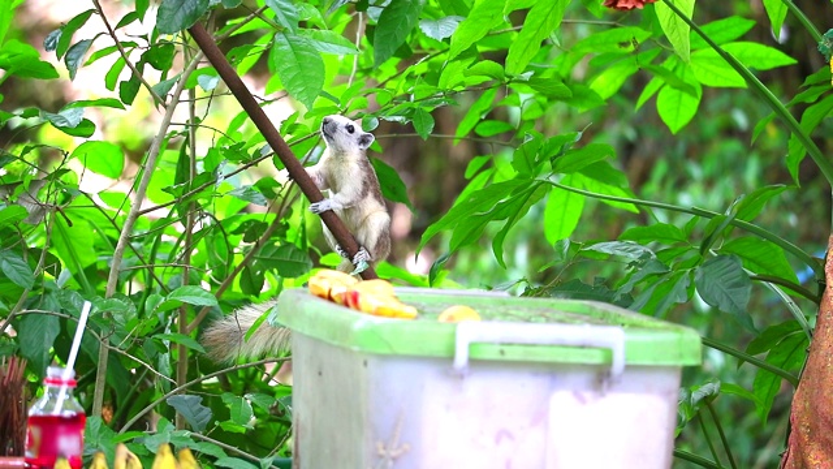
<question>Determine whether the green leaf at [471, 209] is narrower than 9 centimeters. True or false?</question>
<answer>true</answer>
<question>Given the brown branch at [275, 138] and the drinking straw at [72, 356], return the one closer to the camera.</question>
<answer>the drinking straw</answer>
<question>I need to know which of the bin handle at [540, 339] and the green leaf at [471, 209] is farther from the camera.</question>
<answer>the green leaf</answer>
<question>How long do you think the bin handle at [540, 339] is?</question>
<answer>approx. 15.7 centimeters</answer>
